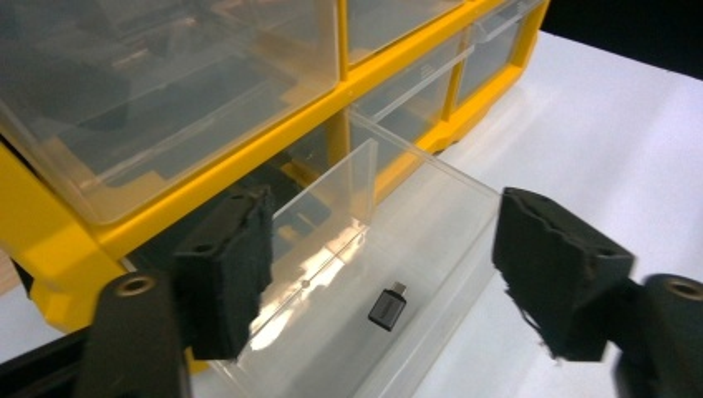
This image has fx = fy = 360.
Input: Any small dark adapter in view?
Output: Yes
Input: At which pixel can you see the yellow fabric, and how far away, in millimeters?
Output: I can't see the yellow fabric here.
